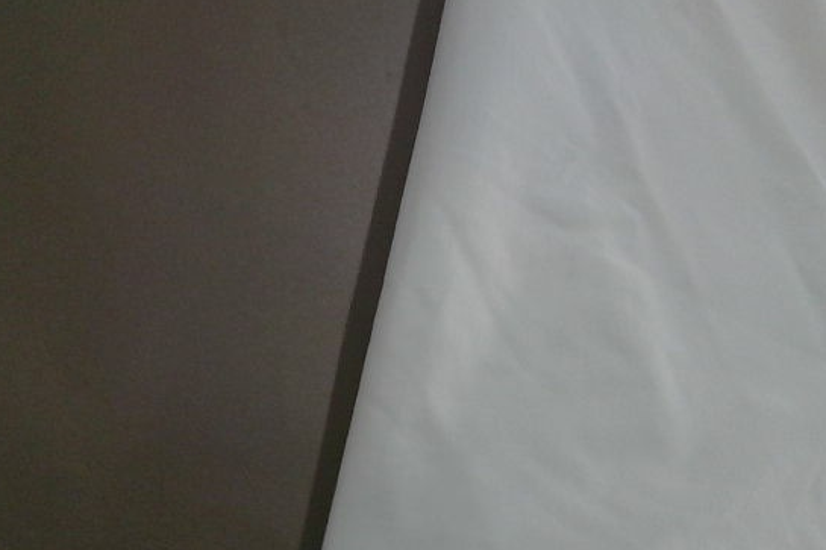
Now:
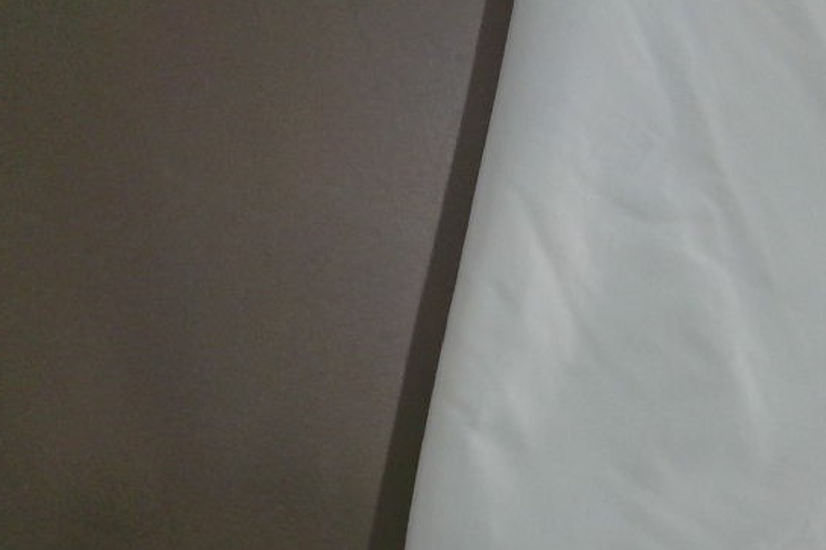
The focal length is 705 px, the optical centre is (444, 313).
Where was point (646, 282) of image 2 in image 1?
[568, 286]
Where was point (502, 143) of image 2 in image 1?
[429, 156]
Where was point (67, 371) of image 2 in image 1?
[4, 375]
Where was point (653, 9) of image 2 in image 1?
[577, 30]
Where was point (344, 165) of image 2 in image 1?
[275, 179]
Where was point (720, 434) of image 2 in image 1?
[639, 427]
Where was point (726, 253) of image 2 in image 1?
[646, 258]
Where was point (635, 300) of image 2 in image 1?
[557, 303]
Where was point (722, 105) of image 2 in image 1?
[643, 119]
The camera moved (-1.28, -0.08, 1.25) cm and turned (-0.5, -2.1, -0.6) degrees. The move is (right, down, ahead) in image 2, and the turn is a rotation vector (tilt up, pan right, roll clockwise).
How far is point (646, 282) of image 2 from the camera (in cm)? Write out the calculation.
In image 1: (568, 286)
Lens distortion: small
With the camera's turn undone = (568, 286) rotated by (0.5, 2.1, 0.6) degrees = (595, 281)
Parallax in x = 595 − 646 = -51 px
Pixels from centre = 595 − 444 = 151 px
Depth = (focal length × move right − pixels from centre × move ahead) ÷ parallax = (705 × (-1.28) − 151 × 1.25) ÷ (-51) = (-902.4 − 188.75) ÷ (-51) = -1091.15 ÷ (-51) = 21.4 cm
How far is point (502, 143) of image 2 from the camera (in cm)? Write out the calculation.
In image 1: (429, 156)
Lens distortion: small
With the camera's turn undone = (429, 156) rotated by (0.5, 2.1, 0.6) degrees = (457, 150)
Parallax in x = 457 − 502 = -45 px
Pixels from centre = 457 − 444 = 13 px
Depth = (focal length × move right − pixels from centre × move ahead) ÷ parallax = (705 × (-1.28) − 13 × 1.25) ÷ (-45) = (-902.4 − 16.25) ÷ (-45) = -918.65 ÷ (-45) = 20.4 cm
